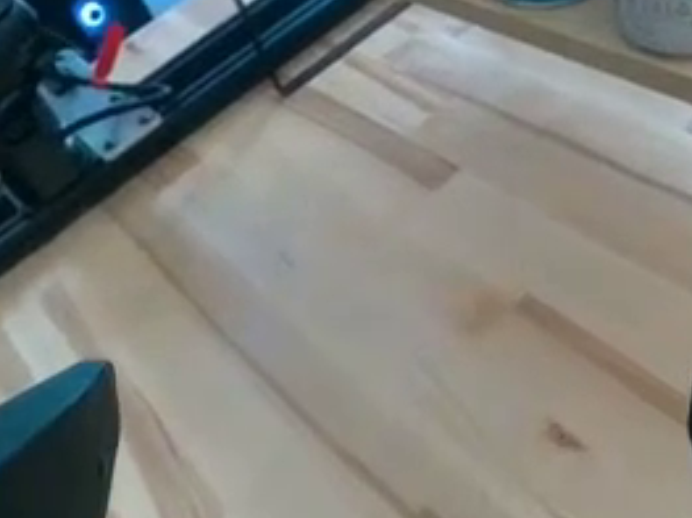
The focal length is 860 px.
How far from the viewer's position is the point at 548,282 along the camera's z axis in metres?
0.428

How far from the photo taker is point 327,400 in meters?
0.425

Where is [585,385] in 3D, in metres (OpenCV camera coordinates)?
(0.106, 0.056, 0.382)

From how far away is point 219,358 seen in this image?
470 mm

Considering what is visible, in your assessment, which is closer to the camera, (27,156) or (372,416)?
(372,416)

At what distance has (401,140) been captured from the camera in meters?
0.544

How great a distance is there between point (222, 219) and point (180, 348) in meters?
0.101

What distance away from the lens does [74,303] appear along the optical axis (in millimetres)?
546

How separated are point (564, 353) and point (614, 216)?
88mm

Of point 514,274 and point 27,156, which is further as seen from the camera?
point 27,156

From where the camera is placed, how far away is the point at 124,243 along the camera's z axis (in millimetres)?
570

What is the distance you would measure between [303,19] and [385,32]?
66 mm

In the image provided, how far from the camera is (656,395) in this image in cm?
36.7

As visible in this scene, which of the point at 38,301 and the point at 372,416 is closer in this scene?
the point at 372,416

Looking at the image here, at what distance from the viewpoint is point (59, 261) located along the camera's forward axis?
0.581 meters

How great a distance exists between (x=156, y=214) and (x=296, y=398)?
0.673ft

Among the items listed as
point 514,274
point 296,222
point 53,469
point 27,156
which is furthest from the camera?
point 27,156

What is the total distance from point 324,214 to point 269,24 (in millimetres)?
227

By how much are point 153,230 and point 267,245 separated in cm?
9.6

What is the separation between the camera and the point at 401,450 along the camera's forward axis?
0.392 metres

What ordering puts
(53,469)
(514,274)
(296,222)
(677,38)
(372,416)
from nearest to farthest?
(53,469) → (677,38) → (372,416) → (514,274) → (296,222)

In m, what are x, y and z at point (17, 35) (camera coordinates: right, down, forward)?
(-0.204, -0.139, 0.532)

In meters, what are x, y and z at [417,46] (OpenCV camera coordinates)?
(0.050, -0.151, 0.610)
